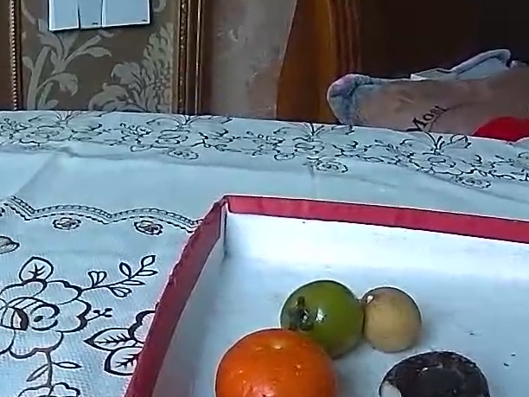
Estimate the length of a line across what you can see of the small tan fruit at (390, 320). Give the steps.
Physical size ≈ 2.6 cm
Opposite edges: (364, 320), (422, 320)
Size in pixels = 422 - 364 = 58 px
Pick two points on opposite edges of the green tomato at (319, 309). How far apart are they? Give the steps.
Physical size ≈ 3.7 cm
Opposite edges: (291, 292), (363, 337)
Size in pixels = √((363 - 291)² + (337 - 292)²) = 85 px
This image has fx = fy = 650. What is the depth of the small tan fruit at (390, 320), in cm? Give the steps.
Depth = focal length · physical size / size in pixels = 650 · 2.6 / 58 = 29.1 cm
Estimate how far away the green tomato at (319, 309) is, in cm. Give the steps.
Depth = focal length · physical size / size in pixels = 650 · 3.7 / 85 = 28.3 cm
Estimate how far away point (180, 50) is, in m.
1.072
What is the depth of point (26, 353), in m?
0.271
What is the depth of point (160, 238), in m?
0.385
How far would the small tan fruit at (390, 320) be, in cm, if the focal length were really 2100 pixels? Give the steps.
Depth = focal length · physical size / size in pixels = 2100 · 2.6 / 58 = 94.1 cm
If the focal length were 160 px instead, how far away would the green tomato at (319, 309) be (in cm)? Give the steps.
Depth = focal length · physical size / size in pixels = 160 · 3.7 / 85 = 7.0 cm
